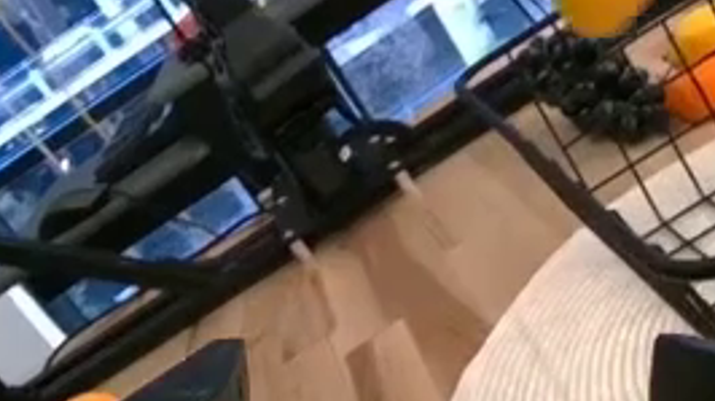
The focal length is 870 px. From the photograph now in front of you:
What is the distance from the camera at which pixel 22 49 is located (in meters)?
3.21

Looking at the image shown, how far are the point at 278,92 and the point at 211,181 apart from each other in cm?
47.1

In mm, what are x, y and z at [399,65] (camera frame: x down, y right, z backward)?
(-485, 153, -3188)

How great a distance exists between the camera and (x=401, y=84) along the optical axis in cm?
320.2

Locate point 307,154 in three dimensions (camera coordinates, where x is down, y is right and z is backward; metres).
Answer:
(-0.038, -0.042, -0.751)

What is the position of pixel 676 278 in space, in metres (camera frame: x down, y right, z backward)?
(0.018, 0.073, -0.198)

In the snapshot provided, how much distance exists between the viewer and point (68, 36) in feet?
10.63

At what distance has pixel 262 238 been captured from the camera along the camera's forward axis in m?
0.80

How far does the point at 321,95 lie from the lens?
74.0cm

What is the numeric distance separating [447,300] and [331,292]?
0.14 metres

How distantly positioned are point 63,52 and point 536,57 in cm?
287.7

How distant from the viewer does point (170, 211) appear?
45.62 inches

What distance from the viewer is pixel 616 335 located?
0.41 m

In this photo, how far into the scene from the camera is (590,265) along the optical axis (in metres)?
0.48

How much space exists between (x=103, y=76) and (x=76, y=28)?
19.7 centimetres

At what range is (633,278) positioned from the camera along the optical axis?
0.44 meters

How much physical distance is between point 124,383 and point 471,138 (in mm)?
370
